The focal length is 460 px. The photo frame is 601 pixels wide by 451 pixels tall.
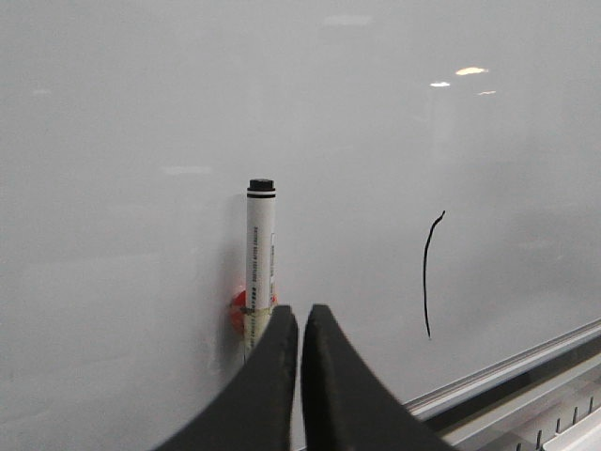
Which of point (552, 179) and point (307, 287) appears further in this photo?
point (552, 179)

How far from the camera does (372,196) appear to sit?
321mm

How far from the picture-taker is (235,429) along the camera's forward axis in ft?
0.212

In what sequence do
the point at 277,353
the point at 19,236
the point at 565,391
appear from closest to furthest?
1. the point at 277,353
2. the point at 19,236
3. the point at 565,391

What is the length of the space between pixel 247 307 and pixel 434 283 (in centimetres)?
17.9

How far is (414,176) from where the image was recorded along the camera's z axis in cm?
34.1

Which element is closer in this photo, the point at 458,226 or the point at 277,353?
the point at 277,353

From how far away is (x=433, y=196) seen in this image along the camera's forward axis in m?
0.356

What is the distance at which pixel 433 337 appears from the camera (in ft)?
1.226

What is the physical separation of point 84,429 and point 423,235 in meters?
0.251

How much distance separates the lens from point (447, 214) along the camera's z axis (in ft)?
1.204

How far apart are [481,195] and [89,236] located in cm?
30.2

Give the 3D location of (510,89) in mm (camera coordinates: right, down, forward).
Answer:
(177, -99, 394)

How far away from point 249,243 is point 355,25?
15.6cm

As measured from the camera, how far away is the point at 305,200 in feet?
0.951

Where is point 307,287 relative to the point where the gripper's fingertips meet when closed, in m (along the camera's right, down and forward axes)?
(0.005, 0.019, 0.182)

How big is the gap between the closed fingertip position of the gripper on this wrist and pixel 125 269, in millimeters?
146

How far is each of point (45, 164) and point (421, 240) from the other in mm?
255

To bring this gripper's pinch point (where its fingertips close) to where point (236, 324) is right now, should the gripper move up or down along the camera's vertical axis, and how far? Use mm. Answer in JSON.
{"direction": "down", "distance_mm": 33}

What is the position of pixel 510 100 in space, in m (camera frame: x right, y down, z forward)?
(0.178, -0.090, 0.396)

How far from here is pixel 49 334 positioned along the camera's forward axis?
0.713ft

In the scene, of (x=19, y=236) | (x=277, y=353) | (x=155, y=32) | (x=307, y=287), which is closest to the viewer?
(x=277, y=353)

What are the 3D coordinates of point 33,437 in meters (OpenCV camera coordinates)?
(-0.125, 0.108, 0.218)

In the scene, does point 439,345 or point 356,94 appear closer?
point 356,94

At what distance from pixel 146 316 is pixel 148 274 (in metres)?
0.022

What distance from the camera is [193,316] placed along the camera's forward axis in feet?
0.842

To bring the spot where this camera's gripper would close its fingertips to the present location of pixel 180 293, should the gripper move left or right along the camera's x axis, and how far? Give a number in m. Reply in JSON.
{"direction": "left", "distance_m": 0.065}
